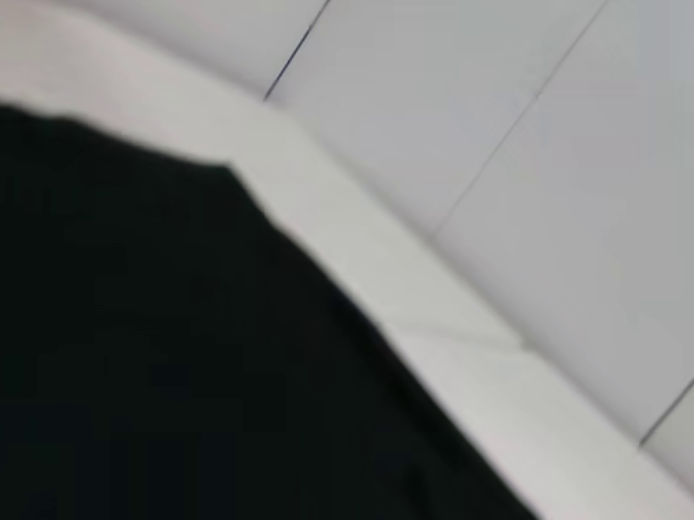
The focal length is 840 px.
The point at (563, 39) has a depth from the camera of 1091 mm.
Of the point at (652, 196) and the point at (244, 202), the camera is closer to the point at (244, 202).
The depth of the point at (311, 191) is 1018 mm.
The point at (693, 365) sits 966 mm from the camera.
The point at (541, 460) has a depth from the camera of 732 mm.
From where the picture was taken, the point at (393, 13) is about 1246 mm away.
